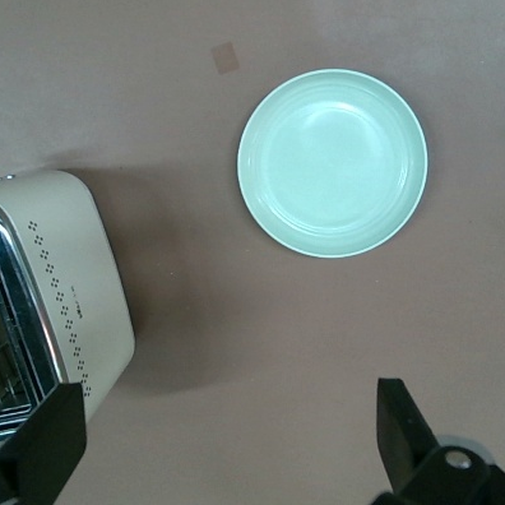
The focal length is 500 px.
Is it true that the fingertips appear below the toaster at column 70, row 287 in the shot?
yes
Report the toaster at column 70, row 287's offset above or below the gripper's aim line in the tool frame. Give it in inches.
down: 1.5 inches
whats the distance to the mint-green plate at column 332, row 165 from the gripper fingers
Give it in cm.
39.6 centimetres
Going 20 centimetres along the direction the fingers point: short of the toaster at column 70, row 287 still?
yes
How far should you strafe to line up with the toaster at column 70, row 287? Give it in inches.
left: 6.6 inches
